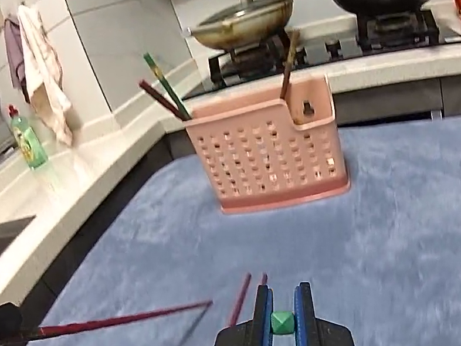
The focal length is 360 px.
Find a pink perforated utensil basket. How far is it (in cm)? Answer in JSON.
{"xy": [264, 153], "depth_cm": 44.6}
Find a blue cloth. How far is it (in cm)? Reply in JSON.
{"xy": [460, 262], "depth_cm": 32.4}
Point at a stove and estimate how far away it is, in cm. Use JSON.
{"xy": [411, 29], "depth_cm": 86.8}
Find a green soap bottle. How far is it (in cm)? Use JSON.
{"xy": [30, 148], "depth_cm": 93.2}
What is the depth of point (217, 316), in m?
0.35
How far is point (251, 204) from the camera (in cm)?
49.8
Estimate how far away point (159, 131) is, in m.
0.86
